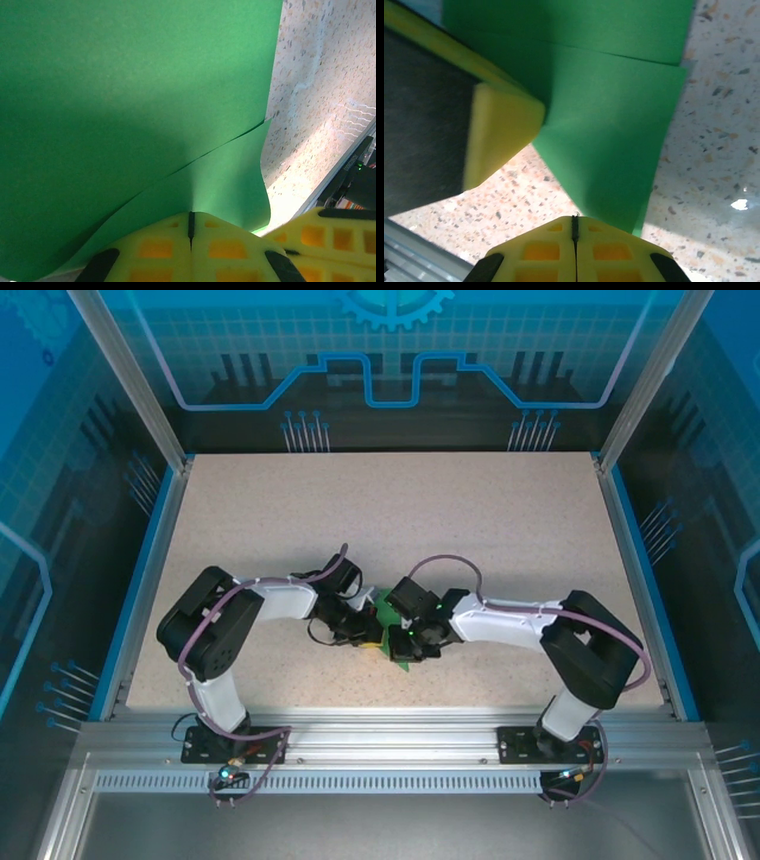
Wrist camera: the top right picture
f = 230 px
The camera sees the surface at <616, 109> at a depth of 0.08 m.
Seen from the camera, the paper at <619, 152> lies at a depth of 0.09 m.
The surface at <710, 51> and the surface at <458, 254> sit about 0.21 m from each other.
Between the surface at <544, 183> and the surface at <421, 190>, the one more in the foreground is the surface at <421, 190>.
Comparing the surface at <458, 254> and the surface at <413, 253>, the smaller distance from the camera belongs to the surface at <458, 254>.
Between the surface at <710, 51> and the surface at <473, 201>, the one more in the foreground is the surface at <710, 51>.
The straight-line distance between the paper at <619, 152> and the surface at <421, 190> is 0.07 m.
